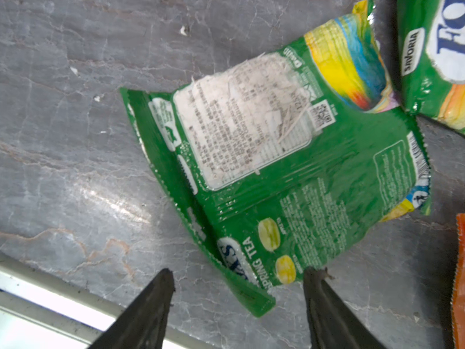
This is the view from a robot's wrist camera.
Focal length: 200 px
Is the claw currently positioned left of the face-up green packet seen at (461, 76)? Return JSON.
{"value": true}
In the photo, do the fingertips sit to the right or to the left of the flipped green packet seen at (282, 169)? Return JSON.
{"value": "left"}
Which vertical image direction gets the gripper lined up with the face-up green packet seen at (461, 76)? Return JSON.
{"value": "up"}
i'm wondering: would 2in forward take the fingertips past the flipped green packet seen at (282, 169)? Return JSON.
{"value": true}
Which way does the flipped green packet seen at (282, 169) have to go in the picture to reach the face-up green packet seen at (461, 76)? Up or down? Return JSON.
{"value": "up"}
